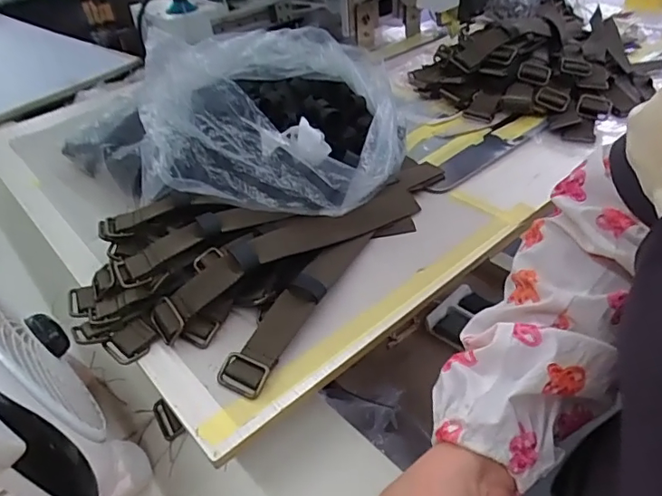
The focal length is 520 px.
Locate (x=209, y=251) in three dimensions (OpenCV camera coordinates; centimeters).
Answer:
(-12.0, 0.3, 51.0)

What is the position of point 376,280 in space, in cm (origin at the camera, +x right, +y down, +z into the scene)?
(4.8, 3.4, 54.5)

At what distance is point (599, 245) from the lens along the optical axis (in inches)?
12.52

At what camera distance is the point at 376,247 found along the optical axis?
0.563m

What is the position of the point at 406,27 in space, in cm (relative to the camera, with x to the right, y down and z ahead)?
(15.9, -46.6, 109.1)

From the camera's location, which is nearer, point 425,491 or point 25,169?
point 425,491

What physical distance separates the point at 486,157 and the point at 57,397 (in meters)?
0.564

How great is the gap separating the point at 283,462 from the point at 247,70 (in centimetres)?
48.0

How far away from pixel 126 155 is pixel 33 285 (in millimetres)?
233

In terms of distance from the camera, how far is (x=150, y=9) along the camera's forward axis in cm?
108.6

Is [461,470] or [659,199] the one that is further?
[461,470]

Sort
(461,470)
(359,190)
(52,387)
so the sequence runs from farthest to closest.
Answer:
(359,190) → (52,387) → (461,470)

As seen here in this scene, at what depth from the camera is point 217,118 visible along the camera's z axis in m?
0.529

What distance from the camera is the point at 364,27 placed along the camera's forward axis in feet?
3.061

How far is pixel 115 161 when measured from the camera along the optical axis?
634mm

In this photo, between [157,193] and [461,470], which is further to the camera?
[157,193]

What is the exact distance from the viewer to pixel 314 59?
0.671 metres

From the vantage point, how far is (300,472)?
45.8 cm

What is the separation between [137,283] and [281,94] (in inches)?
12.28

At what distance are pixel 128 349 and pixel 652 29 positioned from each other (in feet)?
3.564

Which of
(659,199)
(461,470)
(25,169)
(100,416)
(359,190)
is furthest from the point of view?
(25,169)

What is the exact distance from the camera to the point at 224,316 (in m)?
0.493

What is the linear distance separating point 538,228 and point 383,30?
0.813 meters
